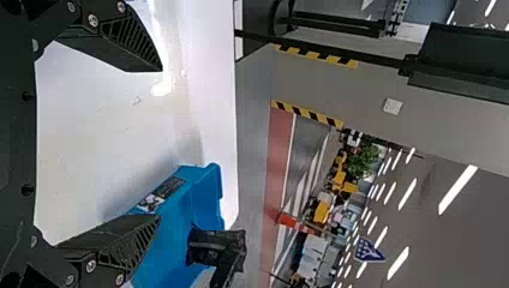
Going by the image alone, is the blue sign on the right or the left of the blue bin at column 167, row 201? right
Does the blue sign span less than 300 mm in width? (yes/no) no
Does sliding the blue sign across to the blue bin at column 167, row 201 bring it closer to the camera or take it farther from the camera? closer
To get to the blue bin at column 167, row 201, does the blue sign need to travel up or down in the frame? up
